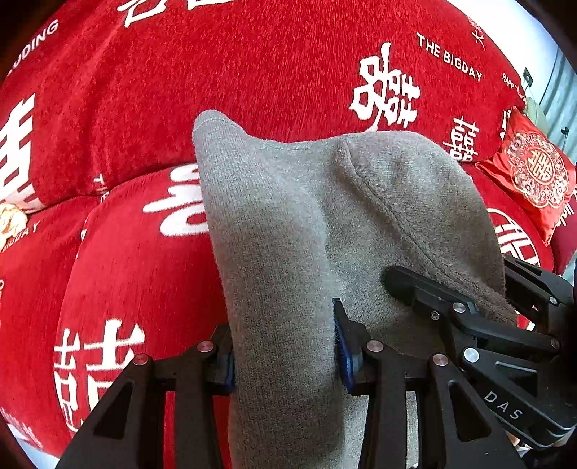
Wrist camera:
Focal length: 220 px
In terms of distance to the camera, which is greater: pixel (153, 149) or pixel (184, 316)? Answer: Pixel (153, 149).
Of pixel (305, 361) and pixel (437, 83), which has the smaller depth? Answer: Pixel (305, 361).
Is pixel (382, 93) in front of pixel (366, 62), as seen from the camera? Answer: No.
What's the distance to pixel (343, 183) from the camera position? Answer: Approx. 151 millimetres.
